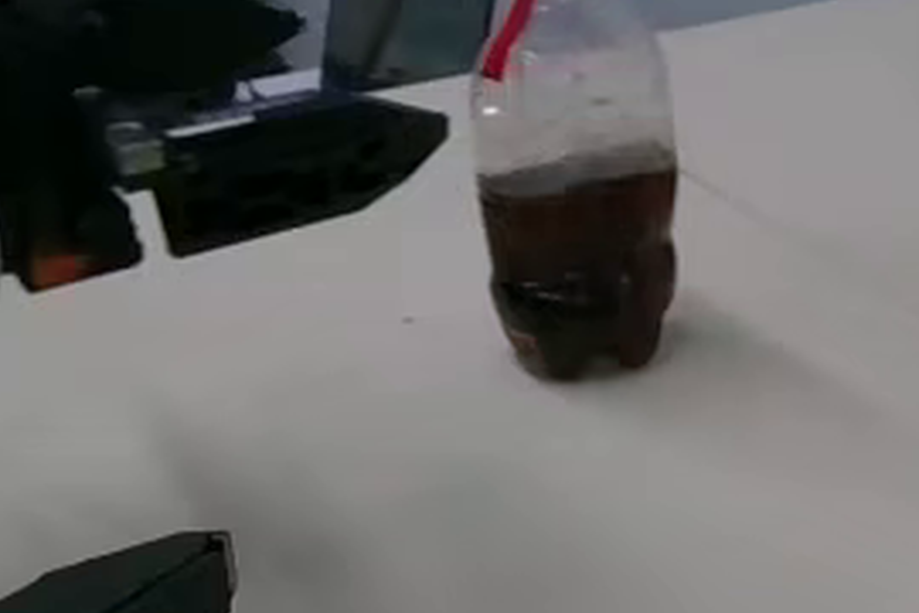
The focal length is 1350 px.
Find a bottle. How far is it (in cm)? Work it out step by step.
Position in the image: (576, 148)
Edge pixels: (474, 139), (675, 139)
Apparent size = 675 - 474 = 201 px
Physical size ≈ 6.0 cm
Distance = focal length · physical size / apparent size = 1350 · 6.0 / 201 = 40.3 cm
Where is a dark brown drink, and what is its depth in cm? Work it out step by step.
Position in the image: (583, 260)
Edge pixels: (493, 277), (676, 255)
Apparent size = √((676 - 493)² + (277 - 255)²) = 184 px
Physical size ≈ 5.9 cm
Distance = focal length · physical size / apparent size = 1350 · 5.9 / 184 = 43.3 cm
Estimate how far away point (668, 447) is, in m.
0.413
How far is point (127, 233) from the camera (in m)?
0.326
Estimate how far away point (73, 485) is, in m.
0.407
